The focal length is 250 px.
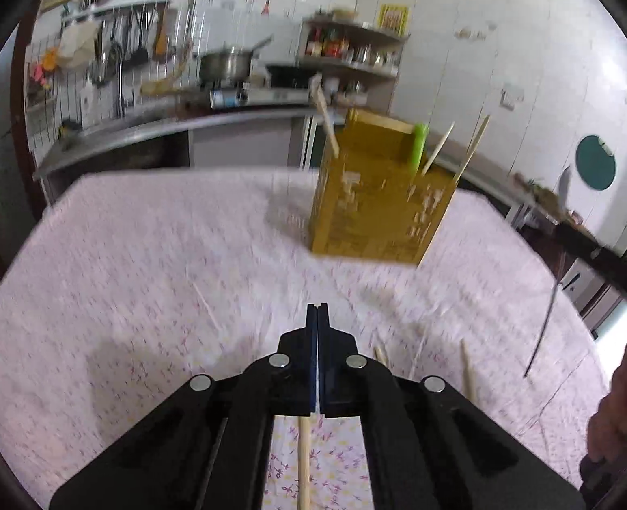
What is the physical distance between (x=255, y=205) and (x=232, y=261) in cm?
12.1

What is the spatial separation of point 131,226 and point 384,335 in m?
0.343

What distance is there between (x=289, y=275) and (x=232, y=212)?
13.7cm

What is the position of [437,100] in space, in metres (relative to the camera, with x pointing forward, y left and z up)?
(1.324, -0.854, 1.063)

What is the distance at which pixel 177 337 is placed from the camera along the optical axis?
0.619 ft

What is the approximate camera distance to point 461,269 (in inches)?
13.05

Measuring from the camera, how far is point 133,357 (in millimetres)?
160

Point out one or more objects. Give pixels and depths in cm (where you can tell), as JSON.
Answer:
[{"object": "light wooden chopstick", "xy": [304, 467]}, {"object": "spoon", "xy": [554, 284]}, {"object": "holder", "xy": [373, 211], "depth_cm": 27.0}]

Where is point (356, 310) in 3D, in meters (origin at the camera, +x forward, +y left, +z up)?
(0.252, -0.044, -0.057)

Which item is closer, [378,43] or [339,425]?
[339,425]

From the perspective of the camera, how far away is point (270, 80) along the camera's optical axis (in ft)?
3.718

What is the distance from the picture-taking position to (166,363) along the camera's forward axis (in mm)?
168

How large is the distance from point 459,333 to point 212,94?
105.6 cm

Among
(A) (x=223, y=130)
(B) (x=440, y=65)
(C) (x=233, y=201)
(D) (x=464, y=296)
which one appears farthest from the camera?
(B) (x=440, y=65)

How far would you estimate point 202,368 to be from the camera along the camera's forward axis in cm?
17.5

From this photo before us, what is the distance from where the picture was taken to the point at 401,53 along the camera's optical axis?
4.258ft

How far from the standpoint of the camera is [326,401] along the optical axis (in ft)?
0.217

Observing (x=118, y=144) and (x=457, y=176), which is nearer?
(x=457, y=176)
